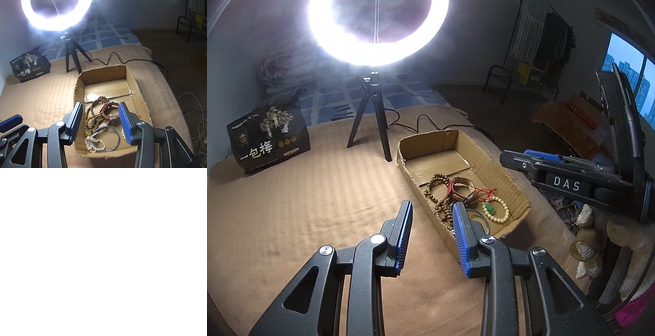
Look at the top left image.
Along the viewing direction, how far away is the black tripod at (74, 52)?
Answer:
Its depth is about 348 millimeters.
Along the viewing direction, how far away is the black printed bag at (29, 66)?
Answer:
Its depth is about 428 millimeters.
Along the viewing direction, how far away is point (29, 65)?
Answer:
Its depth is about 425 millimeters.
Along the viewing direction, how far away is the open cardboard box at (128, 74)?
Answer:
Its depth is about 324 millimeters.
Along the viewing direction, how far away is point (152, 89)?
Answer:
Its depth is about 323 millimeters.
Along the viewing direction, how far away is point (98, 16)?
Answer:
Its depth is about 1058 millimeters.
distance camera point (54, 88)
Answer:
Point (54, 88) sits about 397 millimeters away.
